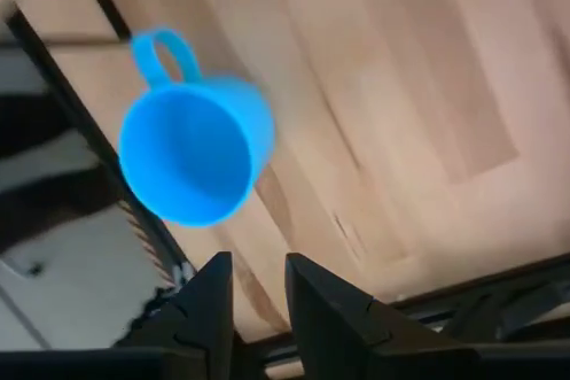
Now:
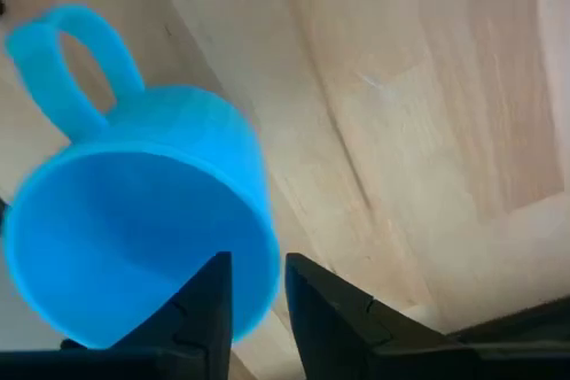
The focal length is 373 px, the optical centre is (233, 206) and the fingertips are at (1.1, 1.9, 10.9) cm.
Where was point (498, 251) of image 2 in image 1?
[472, 213]
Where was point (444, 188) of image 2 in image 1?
[417, 156]
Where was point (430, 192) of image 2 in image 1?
[406, 159]
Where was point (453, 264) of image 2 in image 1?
[435, 223]
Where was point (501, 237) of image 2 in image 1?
[472, 199]
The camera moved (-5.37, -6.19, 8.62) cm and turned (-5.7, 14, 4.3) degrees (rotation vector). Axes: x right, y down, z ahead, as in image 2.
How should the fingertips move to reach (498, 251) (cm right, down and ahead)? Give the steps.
Match in image 1: (472, 213)
Lens distortion: small
Without the rotation = (472, 213) rotated by (5.7, -14, -4.3) degrees = (358, 164)
Shift in x = 358 - 498 = -140 px
Pixels from centre = 358 - 233 = 125 px
Depth = (focal length * move right - pixels from centre * move ahead) / shift = (373 * (-5.37) - 125 * 8.62) / (-140) = (-2003.01 - 1077.5) / (-140) = -3080.51 / (-140) = 22.0 cm
Right of the camera: about 15.8 cm
Down from the camera: about 2.7 cm
Offset = (right, down, depth) - fingertips = (15.8, 2.7, 22.0) - (1.1, 1.9, 10.9) = (14.7, 0.8, 11.1) cm
Between the fingers? no
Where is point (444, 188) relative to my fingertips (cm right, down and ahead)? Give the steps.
Match in image 1: (417, 156)
Lens distortion: small
Without the rotation = (417, 156) rotated by (5.7, -14, -4.3) degrees = (311, 114)
Shift in x = 311 - 444 = -133 px
Pixels from centre = 311 - 233 = 78 px
Depth = (focal length * move right - pixels from centre * move ahead) / shift = (373 * (-5.37) - 78 * 8.62) / (-133) = (-2003.01 - 672.36) / (-133) = -2675.37 / (-133) = 20.1 cm
Right of the camera = (x - centre x) * depth / focal length = (444 - 233) * 20.1 / 373 = 11.4 cm
Down from the camera = (y - centre y) * depth / focal length = (188 - 206) * 20.1 / 373 = -1.0 cm
Offset = (right, down, depth) - fingertips = (11.4, -1.0, 20.1) - (1.1, 1.9, 10.9) = (10.3, -2.9, 9.2) cm
Between the fingers? no
